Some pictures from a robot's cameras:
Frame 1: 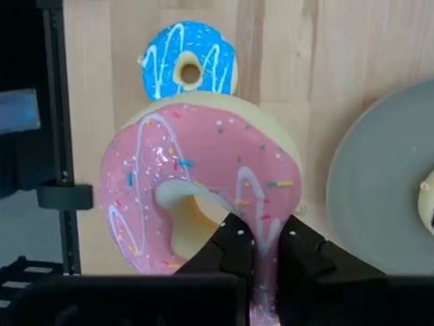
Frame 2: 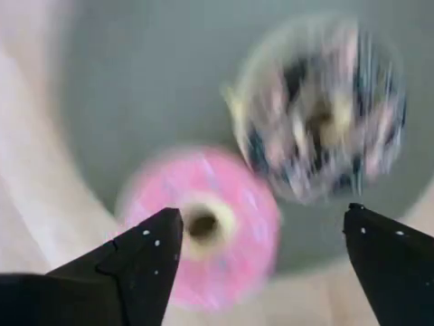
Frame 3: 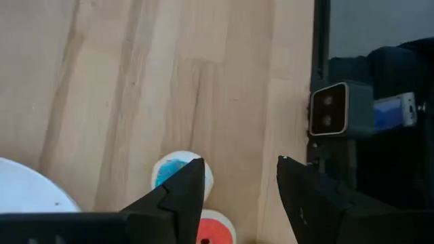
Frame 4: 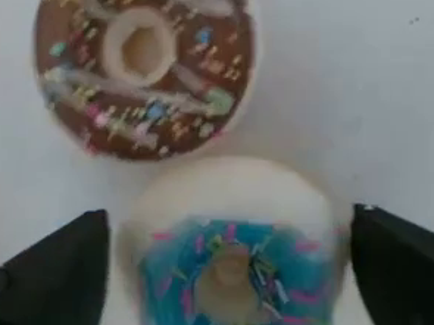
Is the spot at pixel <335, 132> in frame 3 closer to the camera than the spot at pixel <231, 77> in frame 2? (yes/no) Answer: No.
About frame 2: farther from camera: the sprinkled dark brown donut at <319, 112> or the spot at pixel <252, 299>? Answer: The spot at pixel <252, 299>.
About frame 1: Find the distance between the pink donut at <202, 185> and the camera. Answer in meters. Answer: 0.09 meters.
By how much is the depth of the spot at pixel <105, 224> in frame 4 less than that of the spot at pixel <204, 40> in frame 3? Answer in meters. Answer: 0.14 meters.
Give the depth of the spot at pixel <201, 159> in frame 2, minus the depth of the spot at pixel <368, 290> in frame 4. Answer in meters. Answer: 0.05 meters.
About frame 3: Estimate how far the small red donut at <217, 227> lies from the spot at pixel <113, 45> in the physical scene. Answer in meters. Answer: 0.20 meters.
